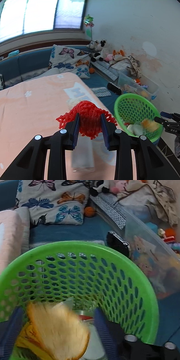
- far object point column 8, row 249 vs the blue sofa seen at column 68, row 233: The blue sofa seen at column 68, row 233
- camera depth of the butterfly pillow seen at column 54, row 200: 99 centimeters
- distance the green basket seen at column 134, row 271 to the butterfly pillow seen at column 54, row 200: 96 centimeters
- 3D dist point column 83, row 218 to the blue sofa seen at column 68, row 233: 25 centimeters
- point column 105, row 256 to point column 29, row 266 straight line: 15 centimeters
- additional distance point column 105, row 256 beyond point column 111, row 350: 21 centimeters
- the green basket seen at column 134, row 271 camera depth: 26 centimeters
